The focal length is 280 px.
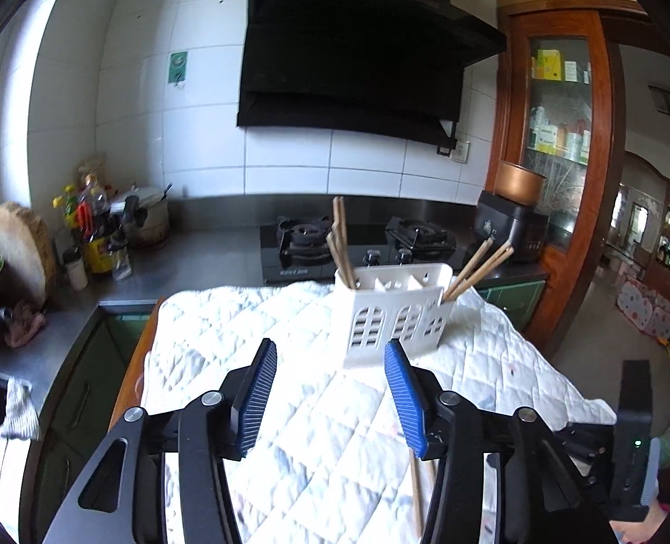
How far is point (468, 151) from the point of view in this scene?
3.740 feet

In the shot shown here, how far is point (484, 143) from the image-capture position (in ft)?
3.730

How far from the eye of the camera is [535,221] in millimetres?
835

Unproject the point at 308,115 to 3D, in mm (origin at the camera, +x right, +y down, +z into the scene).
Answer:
(-93, -552, 858)

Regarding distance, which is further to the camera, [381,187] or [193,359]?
[381,187]

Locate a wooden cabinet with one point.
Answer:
(559, 142)

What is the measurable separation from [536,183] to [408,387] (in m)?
1.101

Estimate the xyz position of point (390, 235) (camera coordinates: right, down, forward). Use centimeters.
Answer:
(21.4, -14.3, 104.9)

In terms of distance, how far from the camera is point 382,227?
112.3 centimetres

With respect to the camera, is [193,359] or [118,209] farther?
[118,209]

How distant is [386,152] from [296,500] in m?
1.148

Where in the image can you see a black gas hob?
[354, 249]

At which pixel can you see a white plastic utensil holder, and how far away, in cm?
[394,319], 37.4 cm

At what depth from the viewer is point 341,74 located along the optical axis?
30.90 inches

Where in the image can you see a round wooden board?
(19, 249)

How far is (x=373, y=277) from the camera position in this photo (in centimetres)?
40.5

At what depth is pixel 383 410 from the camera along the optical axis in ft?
1.105

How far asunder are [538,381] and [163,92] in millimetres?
1366

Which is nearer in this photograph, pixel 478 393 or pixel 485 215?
pixel 478 393

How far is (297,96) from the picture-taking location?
82.1 cm

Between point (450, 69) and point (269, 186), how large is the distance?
0.910m

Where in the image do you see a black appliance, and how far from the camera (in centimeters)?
(514, 232), 86.4 centimeters

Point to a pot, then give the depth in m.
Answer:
[148, 223], 0.736 m
